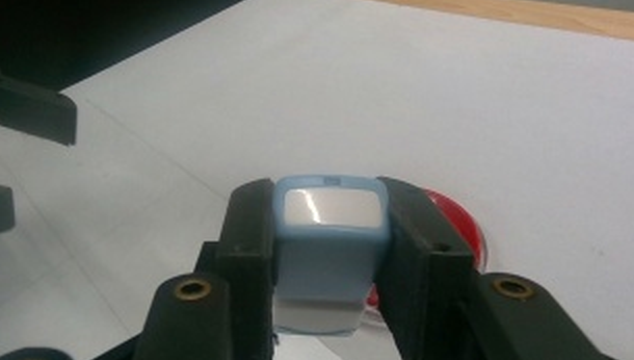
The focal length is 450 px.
### Which object has the greater depth, the surface at column 183, row 215 or the surface at column 92, row 3?
the surface at column 92, row 3

### ok so the surface at column 458, row 306 and the surface at column 491, row 152, which one is further away from the camera in this shot
the surface at column 491, row 152

### From the camera, how far is the surface at column 477, row 325?
approximately 6.8 cm

### How far is it from the surface at column 456, row 261 over to the surface at column 92, row 3?
approximately 70.3 cm

### From where the camera is, is the surface at column 443, row 165 the more distant one compared to the surface at column 456, row 261? Reply YES or NO.
YES

### I need the actual distance from the surface at column 443, row 165 to the surface at column 477, row 325, not the on-screen one.
approximately 22.1 cm

